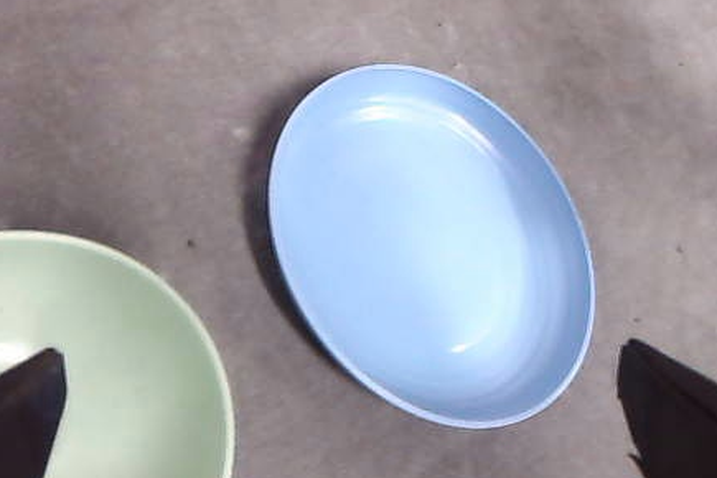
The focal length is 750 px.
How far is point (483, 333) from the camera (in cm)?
39.8
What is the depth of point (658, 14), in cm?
64.4
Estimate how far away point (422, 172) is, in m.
0.421
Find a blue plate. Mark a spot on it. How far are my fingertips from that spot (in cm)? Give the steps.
Where the fingertips would meet: pixel (351, 365), depth ≈ 12.3 cm
Blue plate: pixel (426, 226), depth ≈ 40.8 cm
Forward = object depth - fingertip depth = 40.8 - 12.3 = 28.5 cm
Right of the fingertips ≈ 4.3 cm
Down from the fingertips ≈ -0.7 cm
Straight-line distance = sqrt(forward^2 + right^2 + down^2) = sqrt(28.5^2 + 4.3^2 + (-0.7)^2) = 28.8 cm
